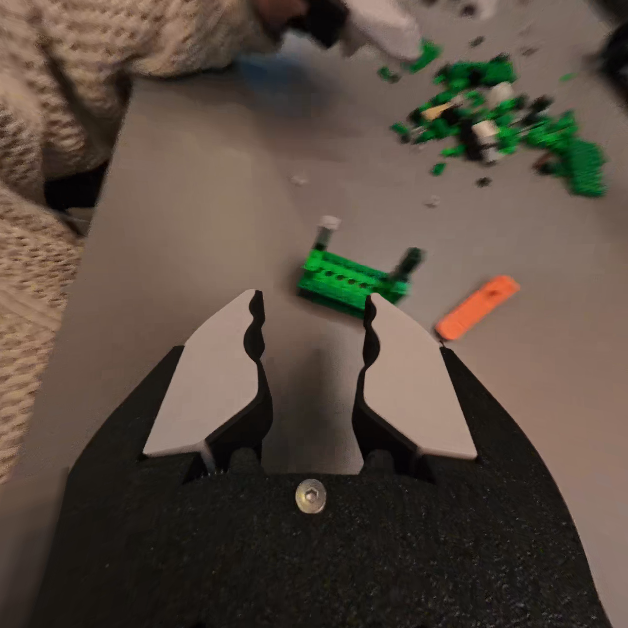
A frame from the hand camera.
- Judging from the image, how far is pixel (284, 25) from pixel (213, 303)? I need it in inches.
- approx. 10 inches
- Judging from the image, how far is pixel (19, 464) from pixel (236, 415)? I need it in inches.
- approx. 6 inches
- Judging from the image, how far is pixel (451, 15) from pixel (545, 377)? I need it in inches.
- approx. 20 inches
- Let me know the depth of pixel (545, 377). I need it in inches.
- approx. 7 inches
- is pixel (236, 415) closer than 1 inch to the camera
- no
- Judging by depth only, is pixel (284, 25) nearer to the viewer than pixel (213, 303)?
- no
